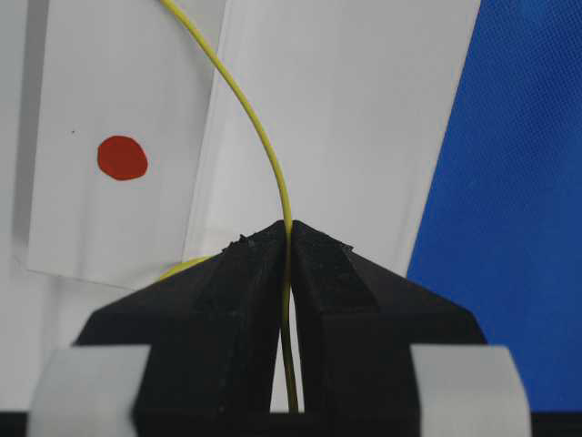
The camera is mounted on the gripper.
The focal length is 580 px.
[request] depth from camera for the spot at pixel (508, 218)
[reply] About 0.23 metres.
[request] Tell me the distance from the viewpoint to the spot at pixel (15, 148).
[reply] About 0.21 metres.
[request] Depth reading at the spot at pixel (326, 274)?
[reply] About 0.11 metres.
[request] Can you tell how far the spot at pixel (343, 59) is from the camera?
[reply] About 0.21 metres.
